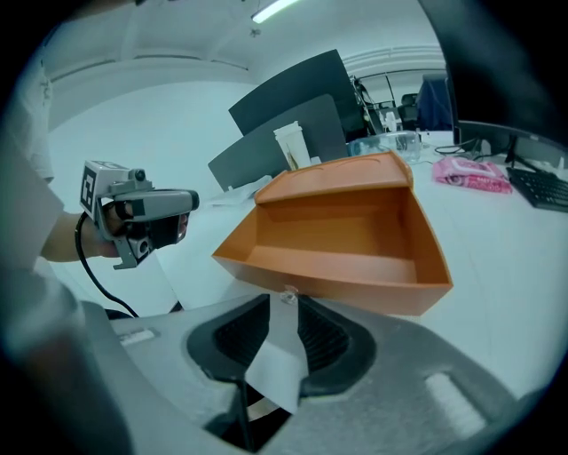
> So how far is the point at (395,164) from the point at (279,192)?
(A) 13.2 cm (B) 19.5 cm
B
> I'd like the distance from the camera to the point at (255,327).
(A) 7.7 cm (B) 5.4 cm
A
> I'm trying to tell which is farther from the camera, the point at (216,140) or the point at (395,164).
(A) the point at (395,164) (B) the point at (216,140)
B
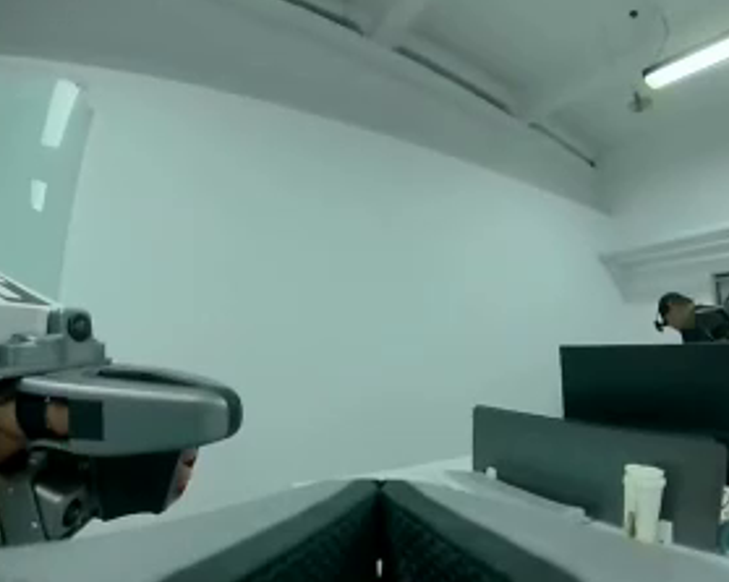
> So how far is the point at (377,416) from the point at (223,348)?
(A) 159.3 cm (B) 49.4 cm (C) 88.7 cm (D) 27.5 cm
C
> I'd like the distance from the camera to the point at (377,416).
(A) 411.8 cm (B) 208.1 cm (C) 105.1 cm
B
> I'm trying to tell which is farther from the camera, the point at (223,348) or the point at (550,61).
(A) the point at (223,348) (B) the point at (550,61)
B
